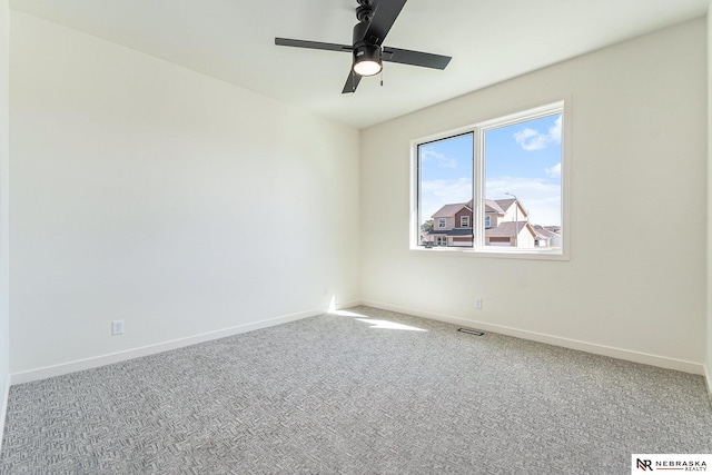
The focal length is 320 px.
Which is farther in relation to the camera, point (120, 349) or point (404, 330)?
point (404, 330)

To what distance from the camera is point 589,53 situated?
9.50 ft

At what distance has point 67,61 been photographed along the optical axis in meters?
2.54

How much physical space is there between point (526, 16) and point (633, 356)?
9.44 ft

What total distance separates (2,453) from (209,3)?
9.53ft

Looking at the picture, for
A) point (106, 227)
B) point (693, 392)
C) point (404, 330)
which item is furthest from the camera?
point (404, 330)

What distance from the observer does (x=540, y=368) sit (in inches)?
102

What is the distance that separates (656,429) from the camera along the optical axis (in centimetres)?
177

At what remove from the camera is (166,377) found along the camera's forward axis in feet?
8.07

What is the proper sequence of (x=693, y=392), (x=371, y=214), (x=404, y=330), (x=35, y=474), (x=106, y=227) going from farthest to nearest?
(x=371, y=214) > (x=404, y=330) > (x=106, y=227) > (x=693, y=392) > (x=35, y=474)

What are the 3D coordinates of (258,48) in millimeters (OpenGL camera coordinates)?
(-849, 1650, -2809)

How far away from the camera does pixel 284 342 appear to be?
328 cm

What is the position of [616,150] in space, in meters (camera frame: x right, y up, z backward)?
(2.24, 0.75, -2.77)

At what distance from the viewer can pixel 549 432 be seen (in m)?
1.77

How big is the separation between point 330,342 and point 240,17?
9.55ft

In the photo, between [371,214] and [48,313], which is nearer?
[48,313]

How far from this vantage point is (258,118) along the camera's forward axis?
373 centimetres

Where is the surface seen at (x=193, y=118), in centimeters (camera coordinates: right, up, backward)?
(-163, 119, -322)

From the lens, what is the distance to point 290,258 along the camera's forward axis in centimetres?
408

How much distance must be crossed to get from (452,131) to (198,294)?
3426 millimetres

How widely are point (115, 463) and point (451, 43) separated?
3.56 m

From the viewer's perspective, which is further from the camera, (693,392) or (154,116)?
(154,116)

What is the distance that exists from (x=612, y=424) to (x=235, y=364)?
2.63 metres
